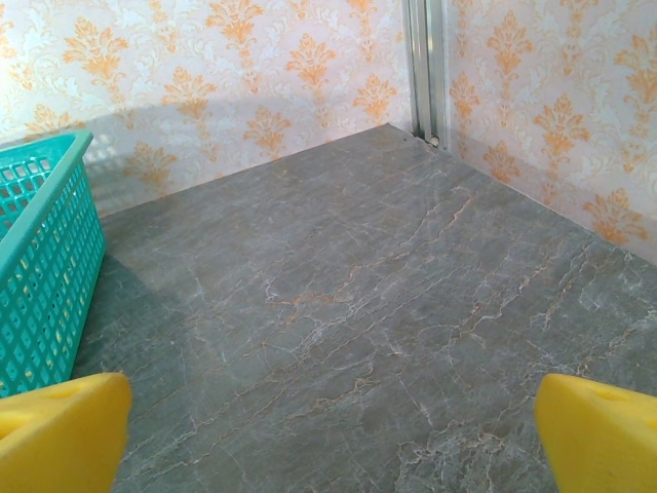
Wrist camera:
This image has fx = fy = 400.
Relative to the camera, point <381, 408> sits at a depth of 0.202 m.
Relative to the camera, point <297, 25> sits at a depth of 0.441 m.
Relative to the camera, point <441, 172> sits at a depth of 0.391 m.
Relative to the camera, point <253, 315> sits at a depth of 0.275 m.
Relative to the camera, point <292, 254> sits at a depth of 0.325 m.
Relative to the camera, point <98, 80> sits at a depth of 0.406 m.
